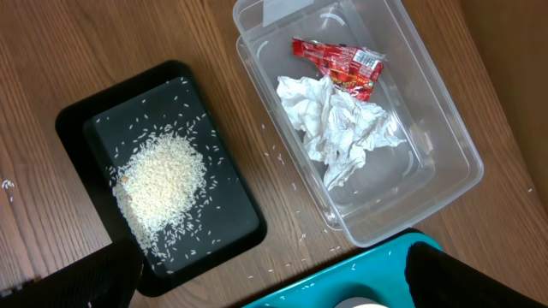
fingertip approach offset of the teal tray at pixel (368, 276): 8.8 inches
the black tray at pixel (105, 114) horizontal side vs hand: left
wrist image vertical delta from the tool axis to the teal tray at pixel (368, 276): down: 10.8 inches
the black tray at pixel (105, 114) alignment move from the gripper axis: left: 9.4 inches; down: 1.9 inches
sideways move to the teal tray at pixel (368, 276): right: 5.5 inches
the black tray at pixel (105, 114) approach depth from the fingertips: 12.0 inches
